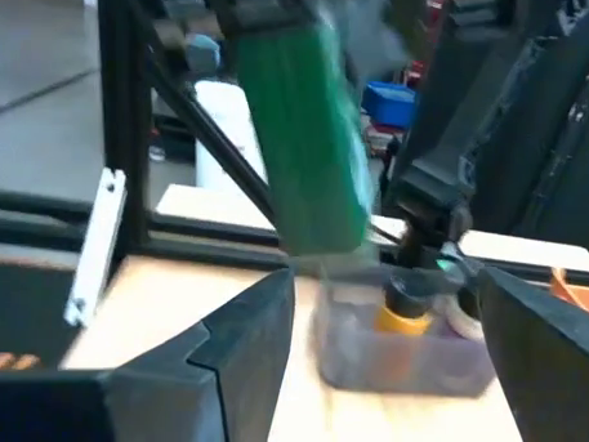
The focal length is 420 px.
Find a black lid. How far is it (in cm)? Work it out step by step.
Position in the image: (407, 300)
Edge pixels: (385, 291), (429, 309)
Size in the image = √((429 − 385)² + (309 − 291)²) = 48 px
Actual size ≈ 4.1 cm
Distance = focal length × actual size ÷ size in the image = 420 × 4.1 ÷ 48 = 35.9 cm
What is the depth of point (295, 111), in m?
0.115
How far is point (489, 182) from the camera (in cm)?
131.2
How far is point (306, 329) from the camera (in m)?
0.447
